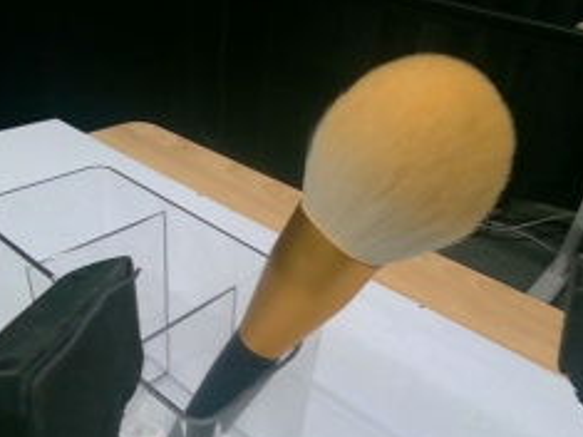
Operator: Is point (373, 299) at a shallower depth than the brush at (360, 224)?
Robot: no
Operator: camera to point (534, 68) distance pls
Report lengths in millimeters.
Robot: 1798 mm from the camera.
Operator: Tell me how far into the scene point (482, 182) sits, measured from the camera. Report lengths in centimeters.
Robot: Somewhere near 12.6 cm.
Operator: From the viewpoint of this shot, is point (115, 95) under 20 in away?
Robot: no
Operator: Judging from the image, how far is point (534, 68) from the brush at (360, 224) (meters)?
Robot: Best guess: 1.909 m.
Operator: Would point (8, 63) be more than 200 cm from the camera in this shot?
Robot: no
